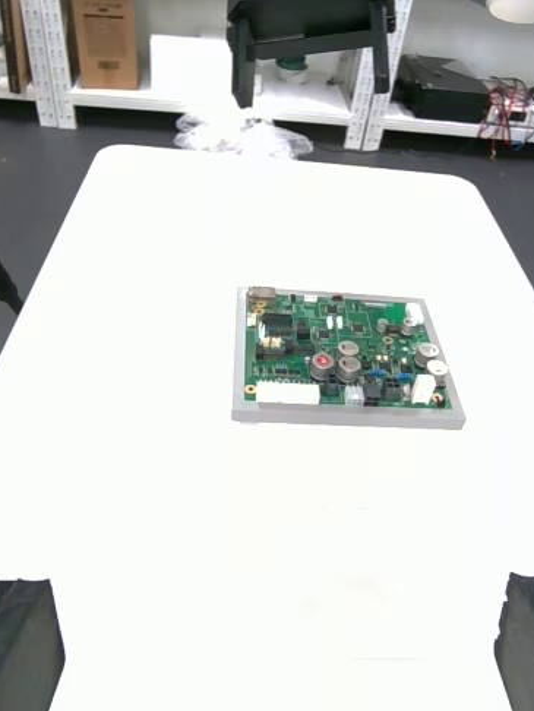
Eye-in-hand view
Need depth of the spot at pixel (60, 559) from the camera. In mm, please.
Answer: 524 millimetres
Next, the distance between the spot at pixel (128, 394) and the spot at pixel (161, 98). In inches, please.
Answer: 85.7 inches
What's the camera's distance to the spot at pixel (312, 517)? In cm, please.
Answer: 57.7 centimetres
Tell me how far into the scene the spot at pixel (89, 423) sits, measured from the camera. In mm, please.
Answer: 636 millimetres
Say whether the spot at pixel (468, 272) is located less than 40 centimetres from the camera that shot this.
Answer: No
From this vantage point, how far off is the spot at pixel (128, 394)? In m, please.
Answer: 0.672 metres
